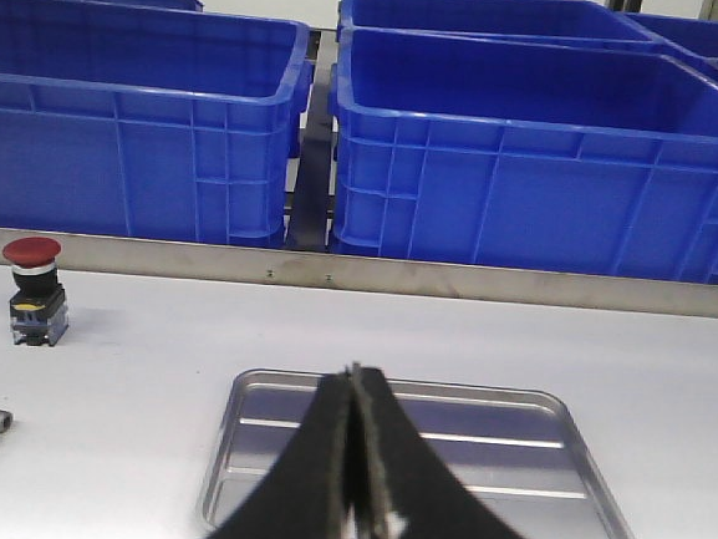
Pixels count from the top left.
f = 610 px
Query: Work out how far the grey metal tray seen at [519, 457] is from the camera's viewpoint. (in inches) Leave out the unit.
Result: 15.9
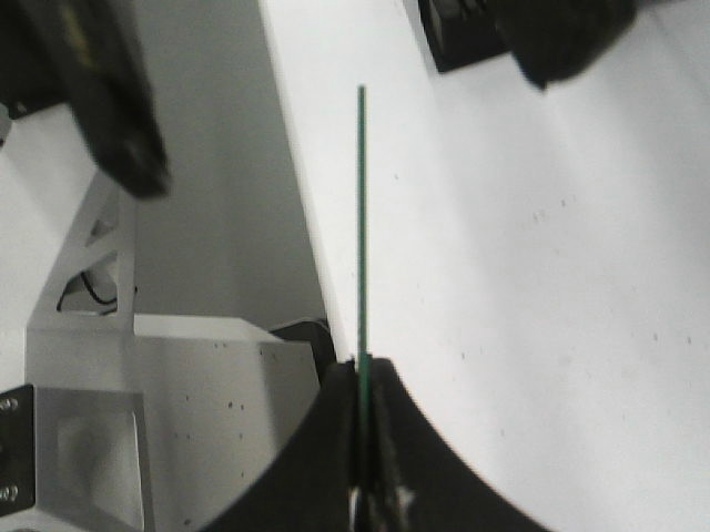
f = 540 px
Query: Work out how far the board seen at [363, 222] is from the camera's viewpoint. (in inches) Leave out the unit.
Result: 12.0
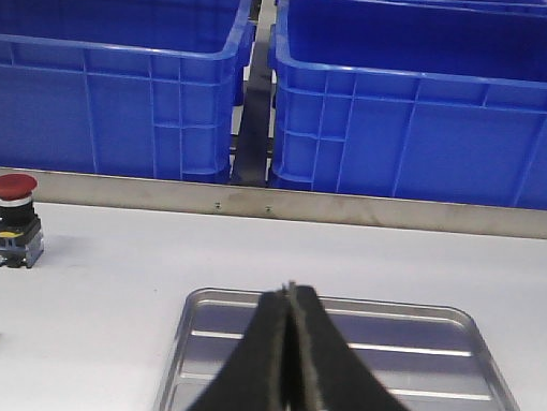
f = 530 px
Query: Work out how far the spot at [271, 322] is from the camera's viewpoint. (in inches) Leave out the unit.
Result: 3.8
